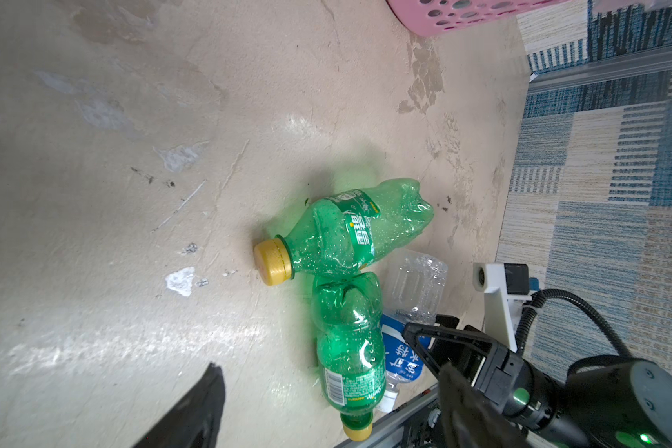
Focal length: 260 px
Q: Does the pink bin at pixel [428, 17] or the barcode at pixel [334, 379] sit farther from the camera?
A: the pink bin
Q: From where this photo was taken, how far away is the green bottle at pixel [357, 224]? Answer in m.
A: 0.194 meters
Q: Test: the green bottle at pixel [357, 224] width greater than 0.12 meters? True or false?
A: false
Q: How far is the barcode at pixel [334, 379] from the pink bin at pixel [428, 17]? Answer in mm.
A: 325 millimeters
